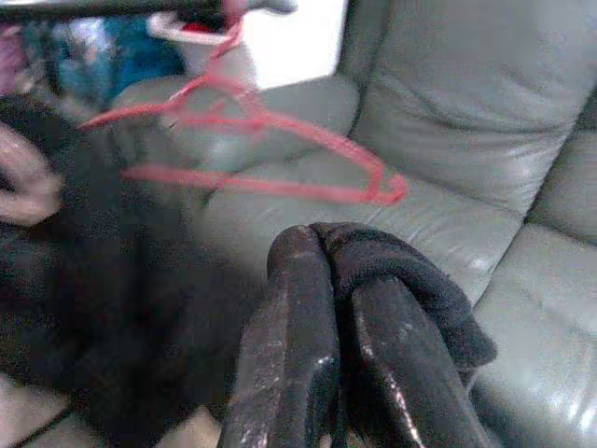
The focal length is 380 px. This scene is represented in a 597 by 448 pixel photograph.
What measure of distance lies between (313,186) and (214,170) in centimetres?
22.1

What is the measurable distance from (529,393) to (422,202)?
0.441m

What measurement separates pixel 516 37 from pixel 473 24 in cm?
9.5

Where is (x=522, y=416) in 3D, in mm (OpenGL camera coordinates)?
(286, -249, -491)

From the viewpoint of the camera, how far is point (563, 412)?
1.584 ft

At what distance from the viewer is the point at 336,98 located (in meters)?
1.015

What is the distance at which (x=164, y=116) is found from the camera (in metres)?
0.804

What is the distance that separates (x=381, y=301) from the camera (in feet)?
0.213

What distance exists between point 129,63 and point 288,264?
1.039 meters

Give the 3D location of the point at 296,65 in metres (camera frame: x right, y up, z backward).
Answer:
(-0.014, 0.393, -0.946)

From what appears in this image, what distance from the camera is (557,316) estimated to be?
0.611 m

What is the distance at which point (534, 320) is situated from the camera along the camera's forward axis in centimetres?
59.3

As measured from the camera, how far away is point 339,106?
3.339 feet

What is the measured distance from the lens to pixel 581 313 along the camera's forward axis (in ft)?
2.050

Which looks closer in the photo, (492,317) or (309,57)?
(492,317)

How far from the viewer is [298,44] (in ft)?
3.024

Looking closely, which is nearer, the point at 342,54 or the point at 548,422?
the point at 548,422

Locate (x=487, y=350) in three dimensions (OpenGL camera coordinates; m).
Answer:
(0.042, -0.028, -0.085)

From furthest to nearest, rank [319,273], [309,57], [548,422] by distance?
[309,57] > [548,422] > [319,273]

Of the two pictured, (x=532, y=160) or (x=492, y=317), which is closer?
(x=492, y=317)

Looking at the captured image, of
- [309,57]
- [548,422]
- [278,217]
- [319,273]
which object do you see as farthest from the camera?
[309,57]

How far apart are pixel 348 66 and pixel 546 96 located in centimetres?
50.7

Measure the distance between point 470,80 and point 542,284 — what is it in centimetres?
47.6
